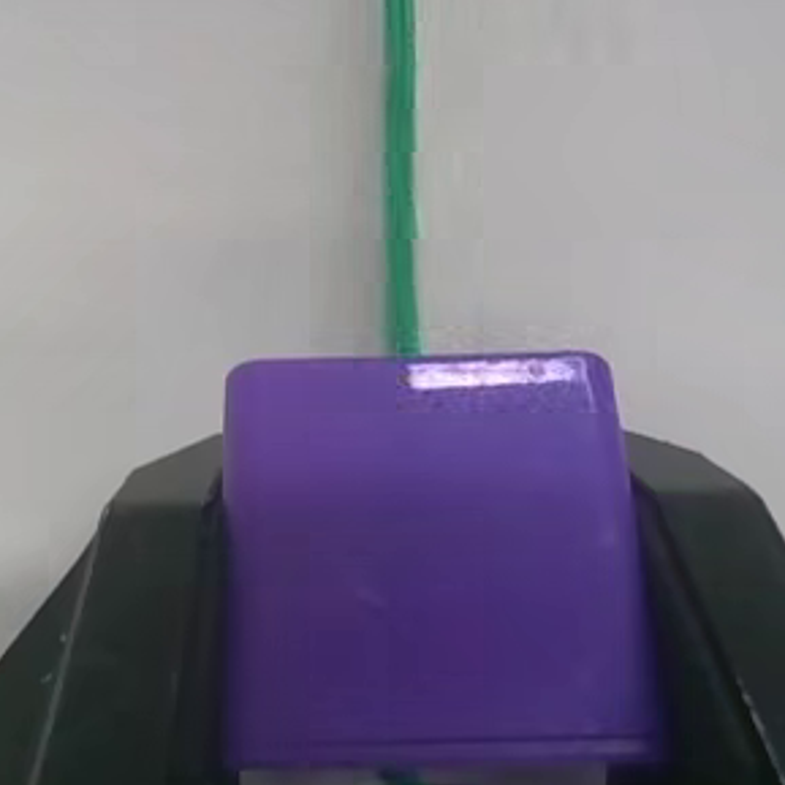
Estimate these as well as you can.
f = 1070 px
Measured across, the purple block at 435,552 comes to 2.8 cm.
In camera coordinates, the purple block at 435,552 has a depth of 7.2 cm.
